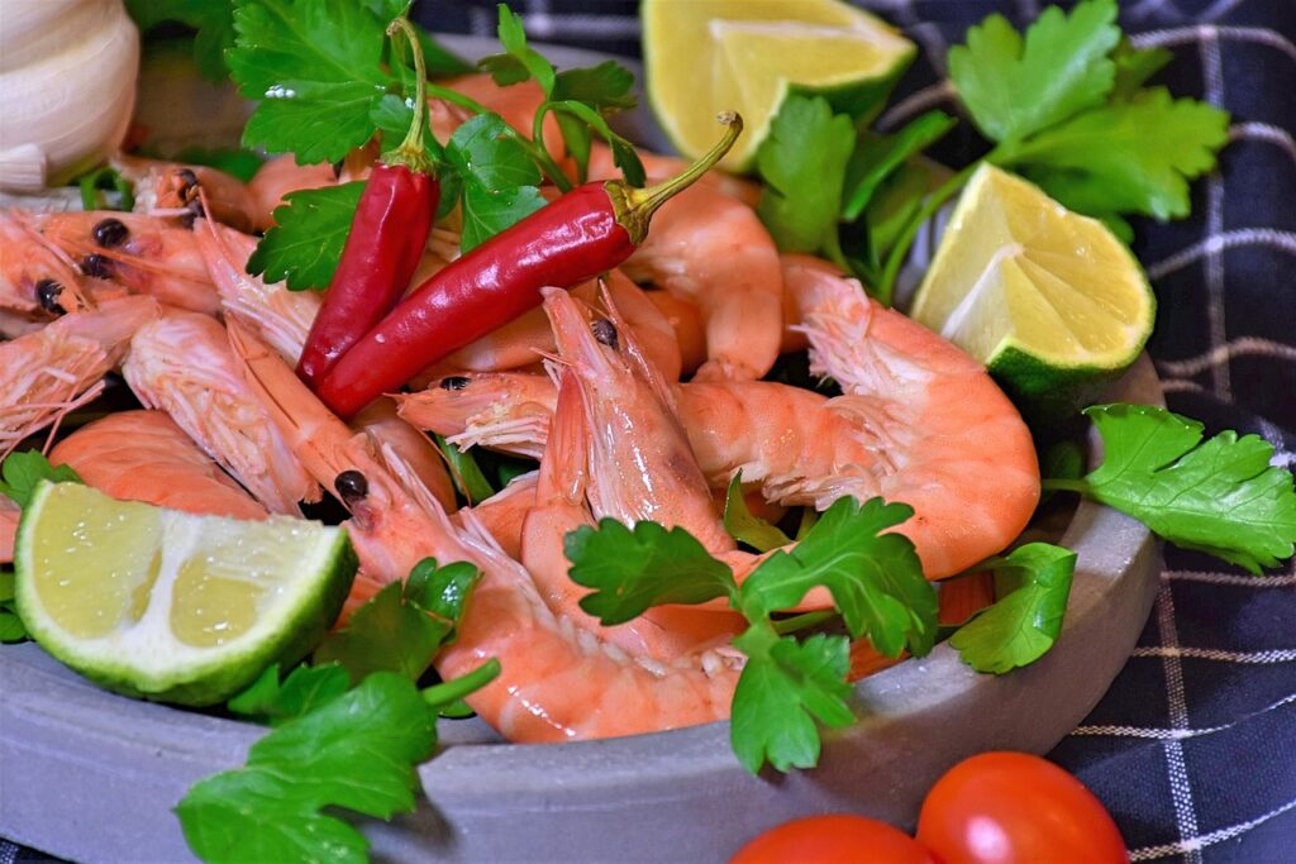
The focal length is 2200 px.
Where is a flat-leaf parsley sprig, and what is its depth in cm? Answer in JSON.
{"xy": [770, 588], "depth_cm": 31.9}
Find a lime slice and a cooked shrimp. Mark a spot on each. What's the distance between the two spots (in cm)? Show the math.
Lime slice: at (172, 591), depth ≈ 31.1 cm
Cooked shrimp: at (498, 604), depth ≈ 33.1 cm
Offset across the image ≈ 4.5 cm
Depth offset = 33.1 − 31.1 = 2.0 cm
Straight-line distance = √(offset across the image² + depth offset²) = √(4.5² + 2.0²) = 4.9 cm
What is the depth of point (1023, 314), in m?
0.388
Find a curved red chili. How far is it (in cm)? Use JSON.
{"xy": [506, 281], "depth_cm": 36.6}
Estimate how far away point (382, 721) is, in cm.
29.9
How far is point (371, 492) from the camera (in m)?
0.348
